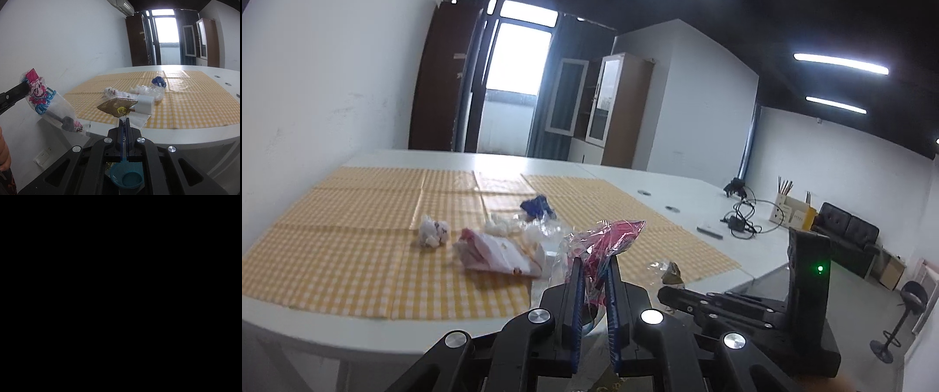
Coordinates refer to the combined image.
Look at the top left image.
1. whats closer to the camera pixel 129,142 or the yellow checked cloth at pixel 197,107
pixel 129,142
2. Please tell me whether the blue basket at pixel 127,177 or the yellow logo at pixel 124,109 is farther from the camera.
blue basket
3. Checking: how far is the white table at pixel 197,136 from pixel 136,73 (inches)? A rough figure will do. Number only.
33
4. Quick one: the white block at pixel 144,106 nearer the lens than the white table at pixel 197,136?
nope
5. is pixel 136,73 further away than 20 inches from cam
yep
